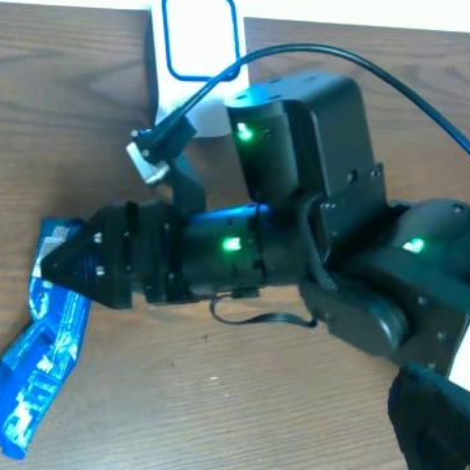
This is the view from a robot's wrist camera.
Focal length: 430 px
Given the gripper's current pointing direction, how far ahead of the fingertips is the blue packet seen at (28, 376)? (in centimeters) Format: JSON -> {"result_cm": 15.8}
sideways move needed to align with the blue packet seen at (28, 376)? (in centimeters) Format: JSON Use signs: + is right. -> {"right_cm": -11.4}
